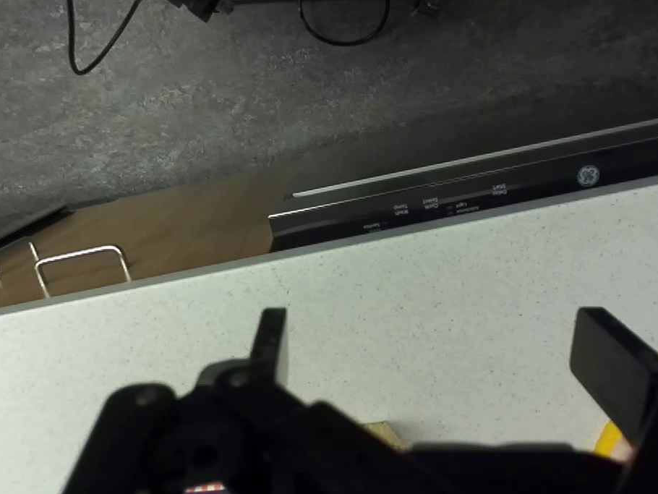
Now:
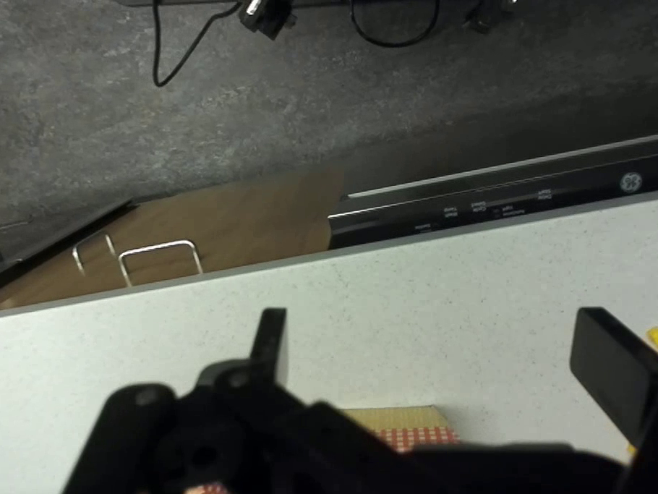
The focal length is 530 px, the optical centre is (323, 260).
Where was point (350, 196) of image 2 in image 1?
[295, 195]
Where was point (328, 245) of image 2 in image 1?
[270, 248]
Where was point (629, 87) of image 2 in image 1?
[578, 89]
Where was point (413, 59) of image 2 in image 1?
[363, 59]
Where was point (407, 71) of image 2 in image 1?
[358, 71]
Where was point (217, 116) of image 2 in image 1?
[160, 116]
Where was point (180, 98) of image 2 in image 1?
[120, 97]
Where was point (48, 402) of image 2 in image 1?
out of view
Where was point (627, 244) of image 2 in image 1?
[586, 241]
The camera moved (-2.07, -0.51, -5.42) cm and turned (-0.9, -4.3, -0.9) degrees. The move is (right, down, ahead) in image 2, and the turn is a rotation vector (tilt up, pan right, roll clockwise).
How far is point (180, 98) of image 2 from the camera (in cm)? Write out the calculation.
Match in image 1: (120, 97)
Lens distortion: small
With the camera's turn undone = (120, 97) rotated by (0.9, 4.3, 0.9) degrees = (166, 89)
Disparity in x = 166 - 180 = -14 px
Pixels from centre = 166 - 323 = -157 px
Depth = (focal length · move right - pixels from centre · move ahead) / disparity = (530 · (-2.07) - (-157) · (-5.42)) / (-14) = (-1097.1 - 850.94) / (-14) = -1948.04 / (-14) = 139.1 cm
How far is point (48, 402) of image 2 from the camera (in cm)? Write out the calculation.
Match in image 1: out of view, so can't triangulate
Depth ≈ 65.2 cm
